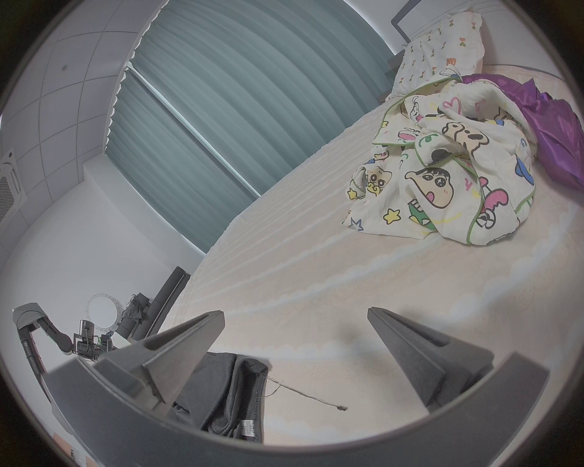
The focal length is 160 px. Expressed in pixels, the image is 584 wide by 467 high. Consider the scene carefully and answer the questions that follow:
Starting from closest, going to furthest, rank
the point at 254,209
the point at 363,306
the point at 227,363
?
the point at 363,306
the point at 227,363
the point at 254,209

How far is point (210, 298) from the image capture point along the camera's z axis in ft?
1.475

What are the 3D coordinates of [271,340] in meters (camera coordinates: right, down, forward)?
(-0.026, 0.138, 0.180)

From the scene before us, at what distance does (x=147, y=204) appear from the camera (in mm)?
1937

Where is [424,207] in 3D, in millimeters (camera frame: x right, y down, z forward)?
(124, -25, 119)

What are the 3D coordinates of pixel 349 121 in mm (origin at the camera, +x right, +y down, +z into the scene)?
(477, -931, 1085)

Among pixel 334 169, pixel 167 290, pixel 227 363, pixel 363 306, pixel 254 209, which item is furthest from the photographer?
pixel 167 290

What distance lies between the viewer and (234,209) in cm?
182.5

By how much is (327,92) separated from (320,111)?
168 mm

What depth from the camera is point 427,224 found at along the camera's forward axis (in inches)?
4.93

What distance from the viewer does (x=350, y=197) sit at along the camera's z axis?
24.6cm

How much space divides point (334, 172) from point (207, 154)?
5.022 ft

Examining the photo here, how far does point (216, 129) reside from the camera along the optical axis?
1.242 metres

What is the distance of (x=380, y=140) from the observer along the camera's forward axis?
0.550 ft

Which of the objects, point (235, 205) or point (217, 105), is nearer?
point (217, 105)

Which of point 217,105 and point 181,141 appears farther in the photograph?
point 181,141

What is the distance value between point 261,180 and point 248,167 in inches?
7.25

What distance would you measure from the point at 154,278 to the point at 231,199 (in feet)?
5.296

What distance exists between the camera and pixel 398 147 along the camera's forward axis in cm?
16.2

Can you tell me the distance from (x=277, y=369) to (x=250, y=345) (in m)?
0.071

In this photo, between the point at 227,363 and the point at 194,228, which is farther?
the point at 194,228

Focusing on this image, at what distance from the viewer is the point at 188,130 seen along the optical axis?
1258mm

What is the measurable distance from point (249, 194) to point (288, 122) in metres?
0.834
